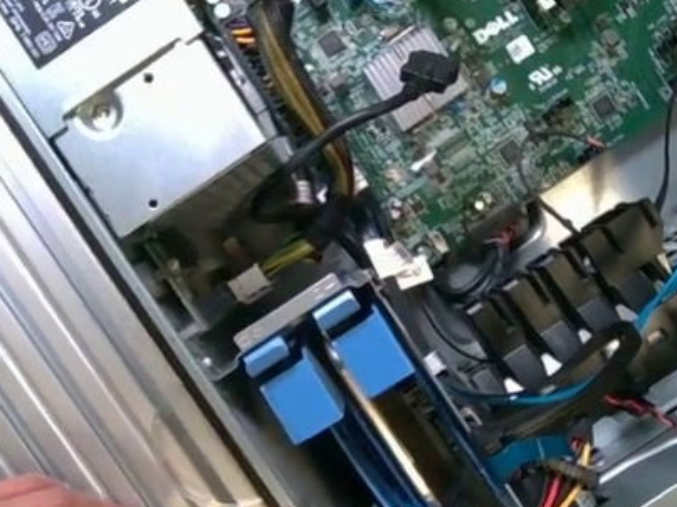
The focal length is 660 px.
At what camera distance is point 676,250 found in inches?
13.80

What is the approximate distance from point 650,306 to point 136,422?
29.8 cm

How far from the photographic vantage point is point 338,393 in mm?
257

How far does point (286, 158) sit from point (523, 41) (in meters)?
0.167

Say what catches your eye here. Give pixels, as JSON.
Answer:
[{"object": "cables", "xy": [556, 470]}]

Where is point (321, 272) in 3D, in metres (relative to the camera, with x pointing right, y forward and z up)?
(-0.008, 0.327, -0.010)

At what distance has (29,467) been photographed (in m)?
0.403

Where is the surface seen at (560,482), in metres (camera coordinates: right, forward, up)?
(0.071, 0.206, -0.073)

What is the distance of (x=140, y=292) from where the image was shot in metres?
0.228

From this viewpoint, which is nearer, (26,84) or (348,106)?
(26,84)

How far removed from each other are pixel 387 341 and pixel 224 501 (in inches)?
8.68

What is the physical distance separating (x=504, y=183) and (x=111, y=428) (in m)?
0.279

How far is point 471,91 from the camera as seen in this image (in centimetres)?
37.6

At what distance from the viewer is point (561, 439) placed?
201 mm

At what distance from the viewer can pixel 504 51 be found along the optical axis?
14.82 inches

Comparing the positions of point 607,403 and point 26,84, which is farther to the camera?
point 607,403

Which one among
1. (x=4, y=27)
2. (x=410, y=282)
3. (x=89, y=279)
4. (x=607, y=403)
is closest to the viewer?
(x=4, y=27)

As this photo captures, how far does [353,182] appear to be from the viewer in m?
0.313
